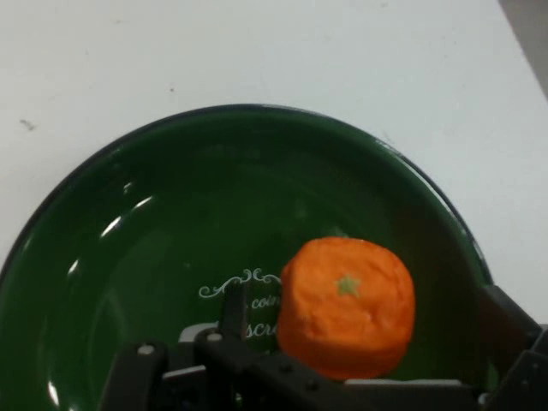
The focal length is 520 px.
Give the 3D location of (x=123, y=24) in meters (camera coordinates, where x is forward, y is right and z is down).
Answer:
(0.321, -0.093, -0.111)

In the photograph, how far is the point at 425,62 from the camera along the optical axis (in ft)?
1.002

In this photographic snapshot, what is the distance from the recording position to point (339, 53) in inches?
12.18

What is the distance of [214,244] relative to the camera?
10.59 inches

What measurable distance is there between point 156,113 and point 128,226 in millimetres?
71

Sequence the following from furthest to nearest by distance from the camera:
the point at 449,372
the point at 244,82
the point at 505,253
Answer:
the point at 244,82 → the point at 505,253 → the point at 449,372

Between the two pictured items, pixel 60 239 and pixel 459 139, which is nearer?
pixel 60 239

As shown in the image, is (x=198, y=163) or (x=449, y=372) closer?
(x=449, y=372)

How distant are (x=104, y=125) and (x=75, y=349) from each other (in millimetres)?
124

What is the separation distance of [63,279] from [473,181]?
0.216 meters

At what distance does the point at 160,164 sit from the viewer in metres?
0.269

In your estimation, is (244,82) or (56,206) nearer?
(56,206)

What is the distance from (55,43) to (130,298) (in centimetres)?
16.8

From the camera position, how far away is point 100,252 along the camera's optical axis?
0.866 feet

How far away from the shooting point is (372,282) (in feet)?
0.716

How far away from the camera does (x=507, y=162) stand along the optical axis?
283 mm

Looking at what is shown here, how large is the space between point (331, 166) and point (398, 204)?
0.039 metres

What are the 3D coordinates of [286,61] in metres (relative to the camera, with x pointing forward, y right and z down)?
(0.309, 0.007, -0.086)

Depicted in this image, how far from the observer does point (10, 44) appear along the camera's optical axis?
31.8 centimetres

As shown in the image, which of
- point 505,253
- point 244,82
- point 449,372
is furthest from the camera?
point 244,82

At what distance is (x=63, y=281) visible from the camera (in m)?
0.255

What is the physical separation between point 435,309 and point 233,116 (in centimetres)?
13.6

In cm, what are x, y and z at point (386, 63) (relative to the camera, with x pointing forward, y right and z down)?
(30.6, 6.6, -8.3)
